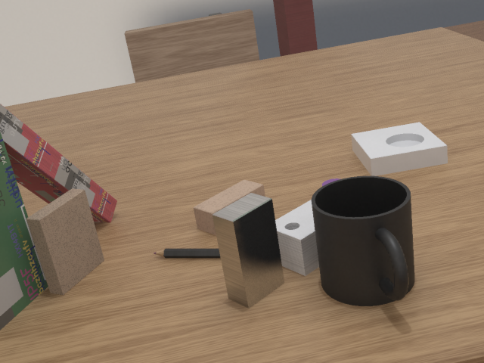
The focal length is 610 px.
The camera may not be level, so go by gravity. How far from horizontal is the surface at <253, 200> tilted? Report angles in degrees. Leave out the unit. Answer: 0
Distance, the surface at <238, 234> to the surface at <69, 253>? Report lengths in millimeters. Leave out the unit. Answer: 185
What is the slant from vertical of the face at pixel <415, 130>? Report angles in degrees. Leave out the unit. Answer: 88
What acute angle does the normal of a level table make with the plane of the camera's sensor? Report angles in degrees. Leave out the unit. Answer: 23
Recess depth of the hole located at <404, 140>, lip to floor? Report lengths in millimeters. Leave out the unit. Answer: 9
